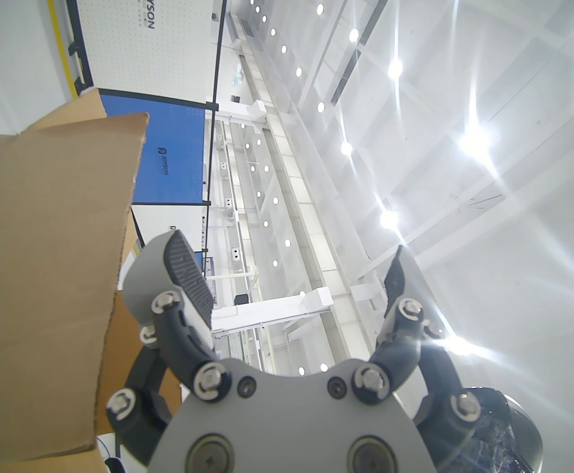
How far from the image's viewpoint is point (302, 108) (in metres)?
7.610

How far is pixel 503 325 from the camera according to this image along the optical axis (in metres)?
3.279

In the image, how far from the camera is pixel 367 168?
5691 millimetres

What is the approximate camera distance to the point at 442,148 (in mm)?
4062

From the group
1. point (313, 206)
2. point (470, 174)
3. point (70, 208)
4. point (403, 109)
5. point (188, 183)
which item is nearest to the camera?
point (70, 208)

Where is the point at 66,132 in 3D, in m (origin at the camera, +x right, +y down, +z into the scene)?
(-0.187, -0.085, 0.161)

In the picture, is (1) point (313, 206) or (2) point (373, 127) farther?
(1) point (313, 206)

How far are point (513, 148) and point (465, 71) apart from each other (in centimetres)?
164.1

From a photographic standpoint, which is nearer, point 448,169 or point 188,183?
point 188,183

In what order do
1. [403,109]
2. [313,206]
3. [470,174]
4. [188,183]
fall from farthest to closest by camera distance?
1. [313,206]
2. [403,109]
3. [470,174]
4. [188,183]

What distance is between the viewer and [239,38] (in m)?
8.897

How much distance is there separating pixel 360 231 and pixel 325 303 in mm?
2383

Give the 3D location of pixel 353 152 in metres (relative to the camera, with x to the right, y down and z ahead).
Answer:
(1.703, -2.376, 6.093)

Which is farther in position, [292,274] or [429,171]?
[292,274]

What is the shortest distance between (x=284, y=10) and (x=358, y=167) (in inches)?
282.88

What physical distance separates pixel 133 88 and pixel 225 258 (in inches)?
252.88

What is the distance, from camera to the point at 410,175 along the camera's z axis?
474.0cm

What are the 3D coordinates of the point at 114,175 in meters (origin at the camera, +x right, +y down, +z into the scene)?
(-0.125, -0.042, 0.143)

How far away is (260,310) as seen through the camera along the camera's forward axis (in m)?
6.290

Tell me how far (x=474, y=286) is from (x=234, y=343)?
7235 millimetres

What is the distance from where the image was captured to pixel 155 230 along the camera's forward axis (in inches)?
128.25

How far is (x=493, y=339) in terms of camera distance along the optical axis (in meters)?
3.414

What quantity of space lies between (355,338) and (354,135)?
231.83 inches
